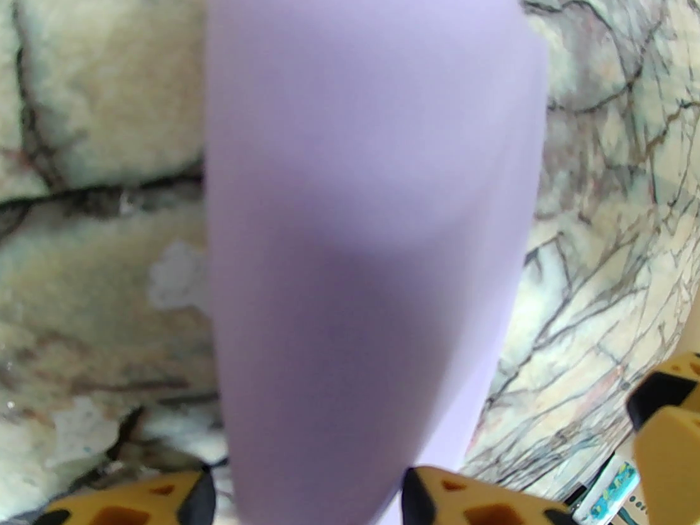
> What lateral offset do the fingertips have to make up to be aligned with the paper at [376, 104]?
0.6 in right, approximately.
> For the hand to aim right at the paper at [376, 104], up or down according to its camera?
Needs to go up.
